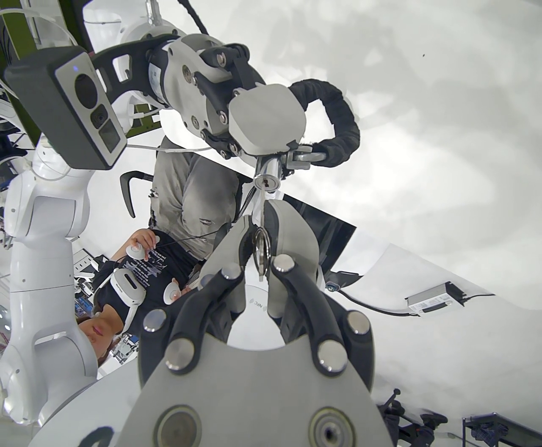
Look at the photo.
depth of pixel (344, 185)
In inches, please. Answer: 15.9 in.
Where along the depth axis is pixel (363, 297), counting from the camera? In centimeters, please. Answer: 143.4 cm.
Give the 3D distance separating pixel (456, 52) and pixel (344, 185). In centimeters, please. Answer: 24.9 cm.
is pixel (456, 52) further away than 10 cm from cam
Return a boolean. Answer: True
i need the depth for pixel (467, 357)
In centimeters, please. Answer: 126.1 cm.
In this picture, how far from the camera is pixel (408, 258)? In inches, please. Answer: 43.1 in.
